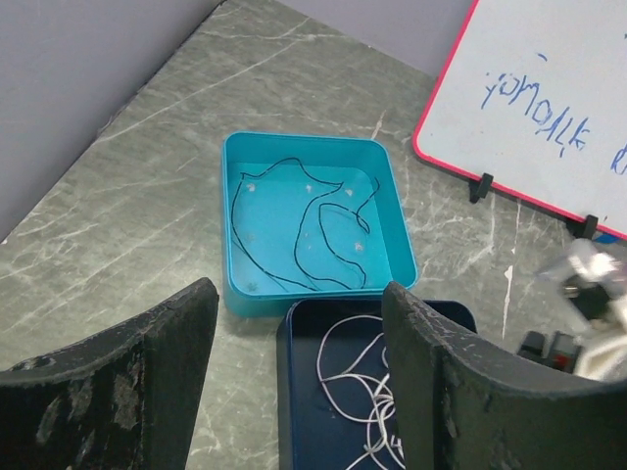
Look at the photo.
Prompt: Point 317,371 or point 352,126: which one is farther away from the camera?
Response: point 352,126

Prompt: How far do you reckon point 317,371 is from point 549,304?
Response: approximately 309 millimeters

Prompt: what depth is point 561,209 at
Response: approximately 546 millimeters

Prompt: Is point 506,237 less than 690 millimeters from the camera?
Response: yes

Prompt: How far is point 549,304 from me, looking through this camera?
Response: approximately 512 millimeters

